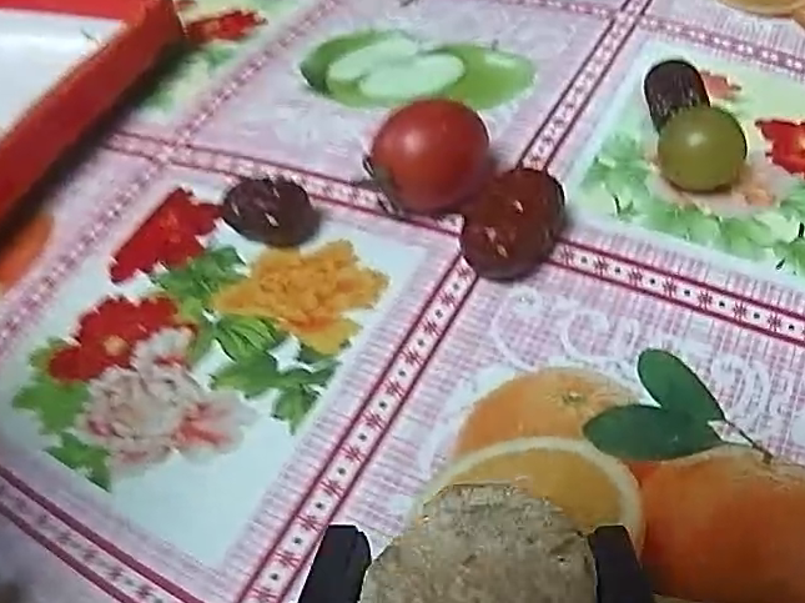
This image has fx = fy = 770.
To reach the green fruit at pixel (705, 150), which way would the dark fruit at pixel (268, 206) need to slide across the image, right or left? Right
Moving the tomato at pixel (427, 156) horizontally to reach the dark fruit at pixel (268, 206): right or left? Left
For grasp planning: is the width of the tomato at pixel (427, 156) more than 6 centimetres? No
